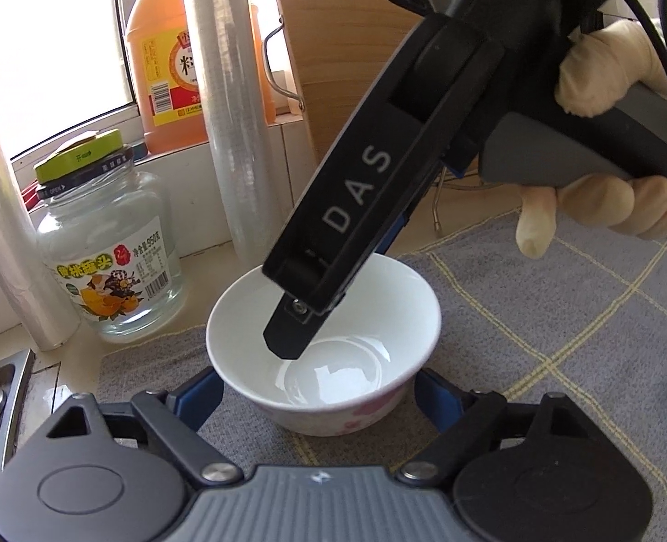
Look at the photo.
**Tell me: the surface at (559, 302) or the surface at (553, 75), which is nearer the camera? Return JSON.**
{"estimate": "surface at (553, 75)"}

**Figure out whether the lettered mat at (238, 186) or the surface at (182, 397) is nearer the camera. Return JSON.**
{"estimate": null}

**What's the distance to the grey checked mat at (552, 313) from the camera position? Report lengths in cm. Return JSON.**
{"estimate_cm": 20.3}

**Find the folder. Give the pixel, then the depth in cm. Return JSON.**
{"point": null, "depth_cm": null}

